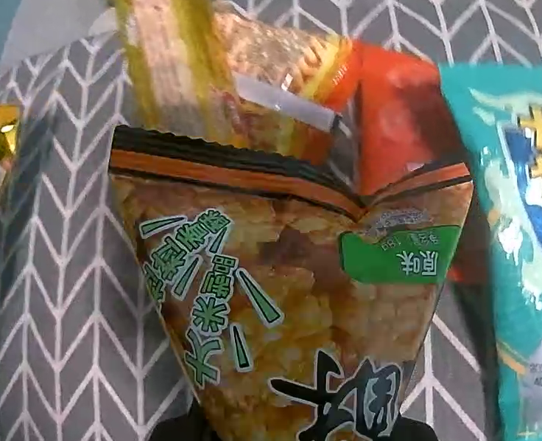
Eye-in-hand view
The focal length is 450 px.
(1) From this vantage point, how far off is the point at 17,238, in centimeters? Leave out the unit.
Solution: 25.3
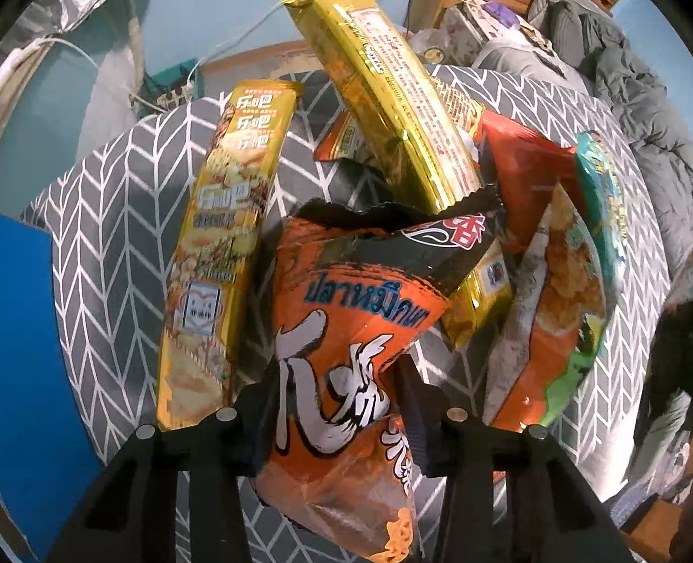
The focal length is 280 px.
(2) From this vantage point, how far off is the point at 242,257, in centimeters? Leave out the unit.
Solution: 12.3
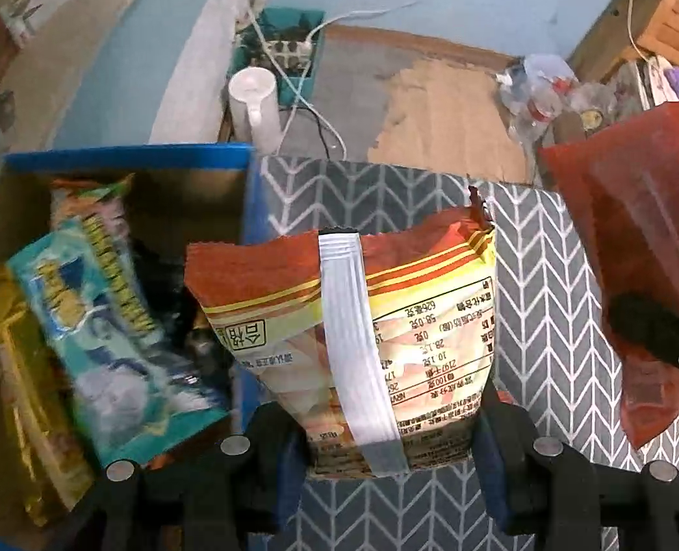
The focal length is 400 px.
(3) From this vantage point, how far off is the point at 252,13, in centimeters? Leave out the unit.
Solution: 99.3
